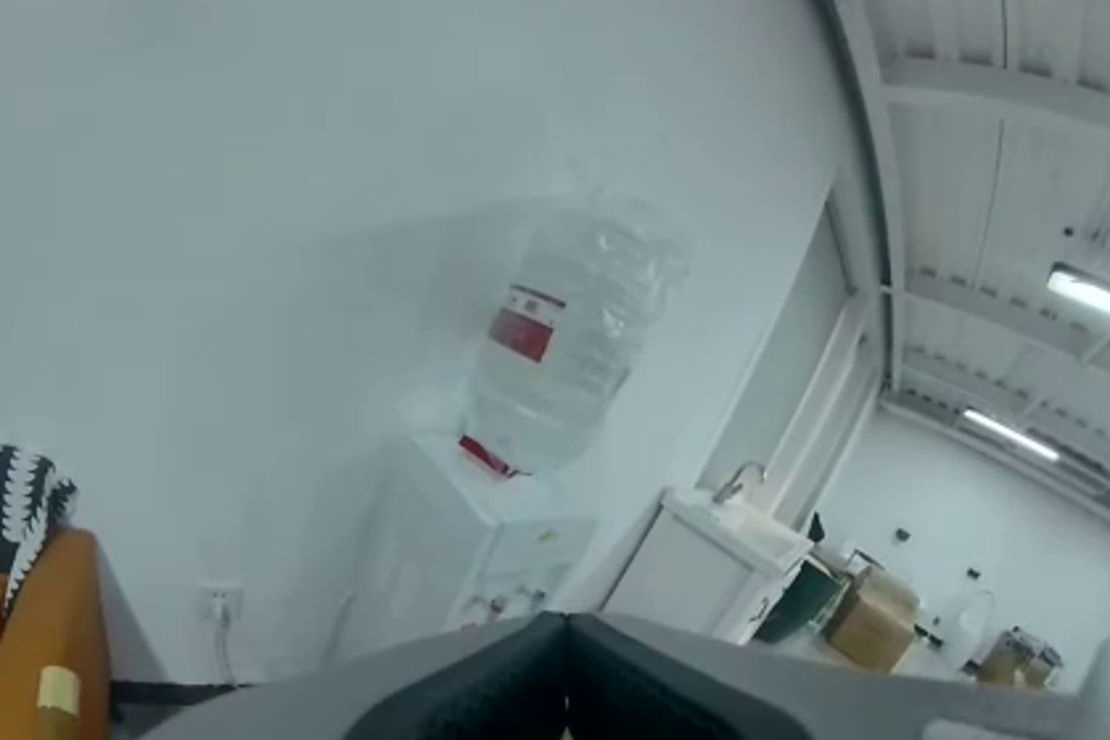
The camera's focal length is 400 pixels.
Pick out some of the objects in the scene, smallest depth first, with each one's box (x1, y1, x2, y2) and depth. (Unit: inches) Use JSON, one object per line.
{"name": "clear plastic water jug", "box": [462, 201, 690, 473], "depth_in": 23.4}
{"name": "white wall socket", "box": [198, 579, 243, 624], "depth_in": 24.5}
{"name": "white cabinet", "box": [605, 492, 809, 645], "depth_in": 54.0}
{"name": "cardboard box", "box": [827, 568, 917, 671], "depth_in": 102.1}

